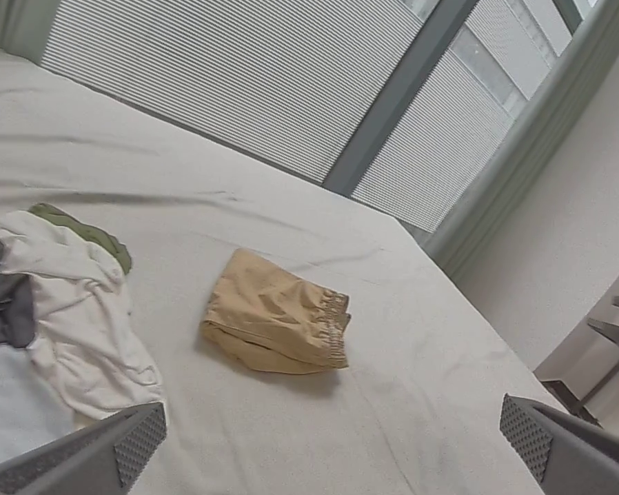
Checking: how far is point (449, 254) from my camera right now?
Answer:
Approx. 79.1 inches.
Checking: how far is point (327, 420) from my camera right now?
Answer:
Approx. 19.7 inches.
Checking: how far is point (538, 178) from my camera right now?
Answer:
Approx. 75.1 inches.
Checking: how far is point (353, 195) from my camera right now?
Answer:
Approx. 67.5 inches.
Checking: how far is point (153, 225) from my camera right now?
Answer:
Approx. 25.2 inches.
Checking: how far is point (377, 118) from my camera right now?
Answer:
Approx. 60.9 inches.
